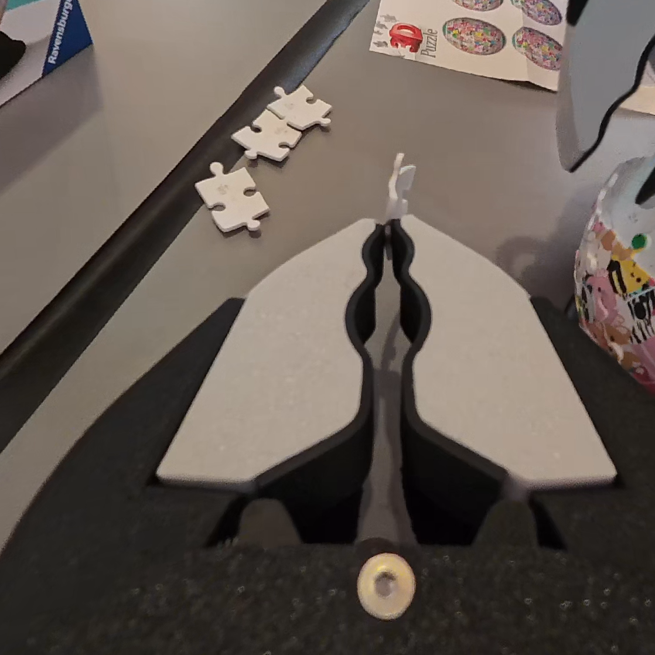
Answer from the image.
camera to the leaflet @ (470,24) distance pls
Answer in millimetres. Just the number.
302
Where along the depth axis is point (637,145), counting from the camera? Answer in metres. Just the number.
0.258
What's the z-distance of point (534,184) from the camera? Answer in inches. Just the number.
9.4
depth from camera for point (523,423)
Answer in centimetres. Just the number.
7.0
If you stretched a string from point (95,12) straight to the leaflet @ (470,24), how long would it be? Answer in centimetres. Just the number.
24.3
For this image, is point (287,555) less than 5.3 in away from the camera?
Yes
